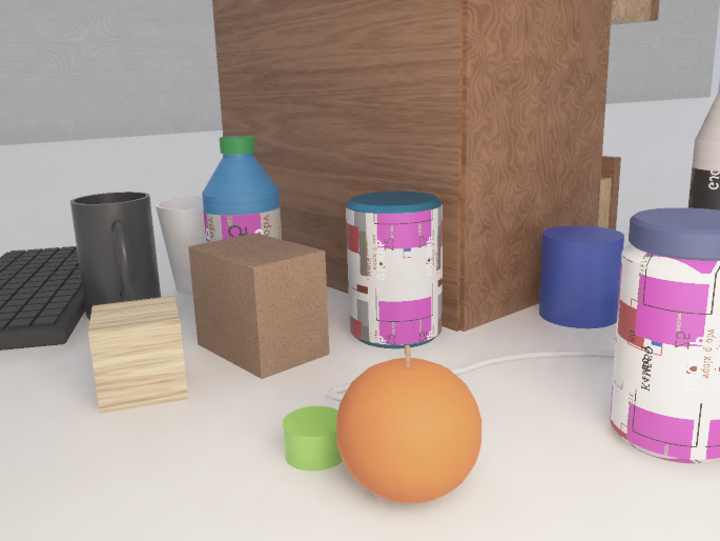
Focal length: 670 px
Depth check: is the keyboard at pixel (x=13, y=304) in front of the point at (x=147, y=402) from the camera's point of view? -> nope
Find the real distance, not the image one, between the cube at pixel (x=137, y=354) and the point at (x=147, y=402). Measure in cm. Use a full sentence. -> Going straight from the cube at pixel (x=137, y=354) to the point at (x=147, y=402) covers 3.4 cm.
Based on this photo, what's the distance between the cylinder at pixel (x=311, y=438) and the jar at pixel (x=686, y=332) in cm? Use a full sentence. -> The actual distance between the cylinder at pixel (x=311, y=438) and the jar at pixel (x=686, y=332) is close to 19.4 cm.
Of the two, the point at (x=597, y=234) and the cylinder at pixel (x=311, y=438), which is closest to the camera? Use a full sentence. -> In the depth comparison of the point at (x=597, y=234) and the cylinder at pixel (x=311, y=438), the closer one is the cylinder at pixel (x=311, y=438).
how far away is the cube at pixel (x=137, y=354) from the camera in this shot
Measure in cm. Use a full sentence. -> Along the camera's viewing axis, the cube at pixel (x=137, y=354) is 42.0 cm out.
